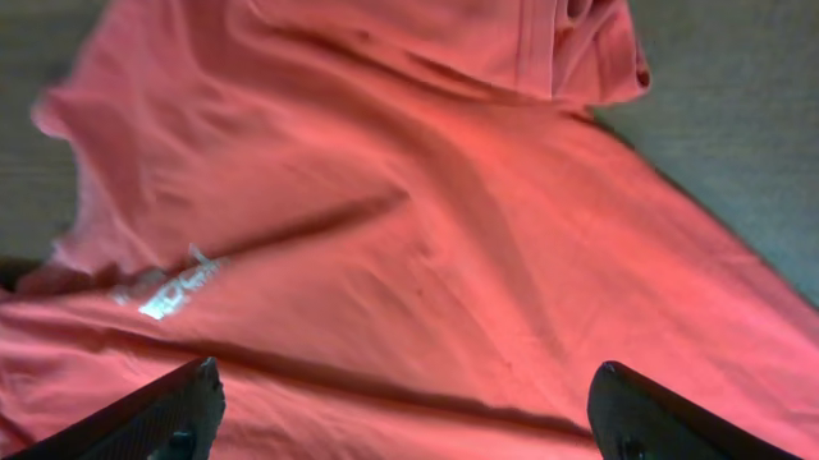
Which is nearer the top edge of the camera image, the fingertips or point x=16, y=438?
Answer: The fingertips are closer to the top edge than point x=16, y=438.
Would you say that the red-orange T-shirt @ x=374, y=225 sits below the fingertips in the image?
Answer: No.
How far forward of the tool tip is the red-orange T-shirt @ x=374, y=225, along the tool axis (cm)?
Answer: To be level with the red-orange T-shirt @ x=374, y=225, the gripper must still advance 15.5 cm.
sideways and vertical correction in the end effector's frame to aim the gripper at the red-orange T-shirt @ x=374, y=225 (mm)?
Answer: Aligning the claw with the red-orange T-shirt @ x=374, y=225 in the gripper's frame takes 20 mm to the left and 31 mm down.
